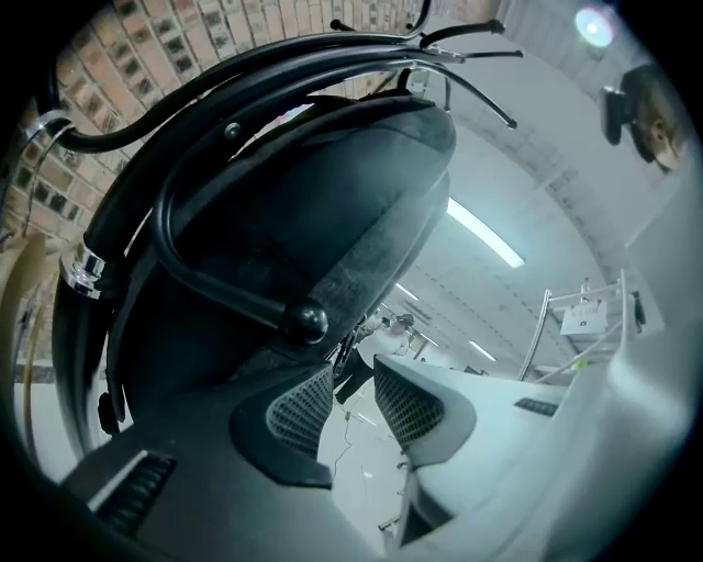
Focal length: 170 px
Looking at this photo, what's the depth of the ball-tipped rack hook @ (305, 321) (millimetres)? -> 64 millimetres.
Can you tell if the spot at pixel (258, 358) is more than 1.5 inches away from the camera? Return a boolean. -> true
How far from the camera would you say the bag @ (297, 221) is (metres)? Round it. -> Its depth is about 0.08 metres.
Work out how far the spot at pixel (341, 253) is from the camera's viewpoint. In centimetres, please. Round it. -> Depth: 8 centimetres.
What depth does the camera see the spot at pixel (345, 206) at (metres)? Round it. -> Close to 0.08 metres.
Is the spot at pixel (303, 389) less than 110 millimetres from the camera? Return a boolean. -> true
